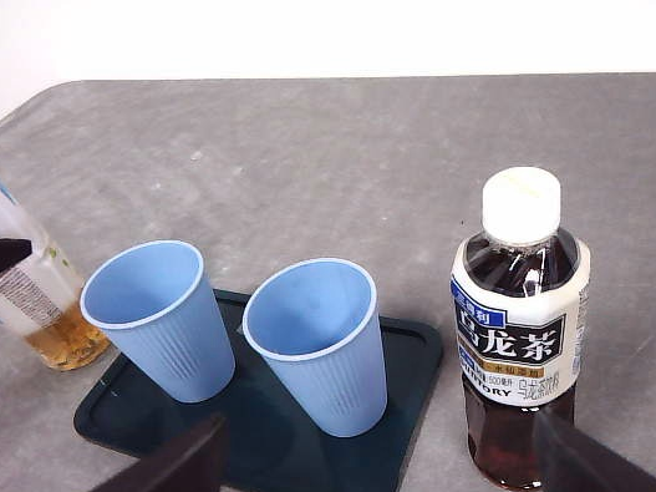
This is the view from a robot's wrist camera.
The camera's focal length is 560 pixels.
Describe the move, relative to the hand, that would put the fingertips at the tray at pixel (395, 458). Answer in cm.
1.0 centimetres right, 16.2 centimetres down, 20.2 centimetres forward
